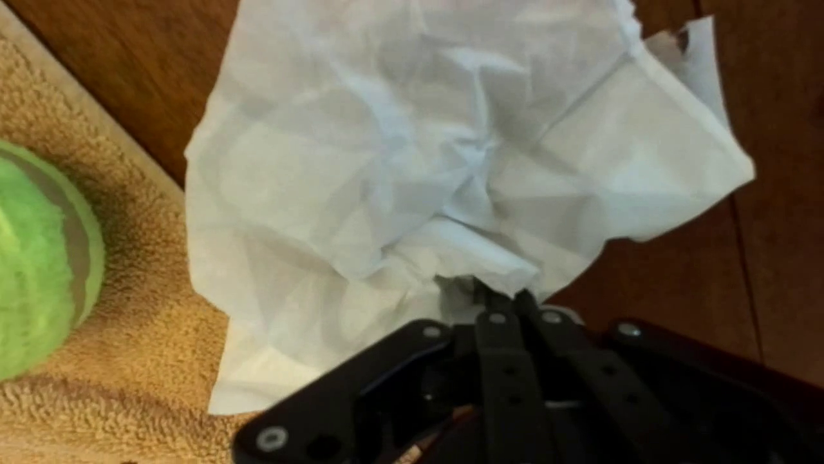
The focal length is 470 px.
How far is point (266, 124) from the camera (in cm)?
13.0
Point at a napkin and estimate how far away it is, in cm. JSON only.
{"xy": [386, 173], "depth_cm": 13.1}
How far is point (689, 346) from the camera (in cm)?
11.3
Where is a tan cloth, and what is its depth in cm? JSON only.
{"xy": [152, 303], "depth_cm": 15.9}
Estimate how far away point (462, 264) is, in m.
0.137
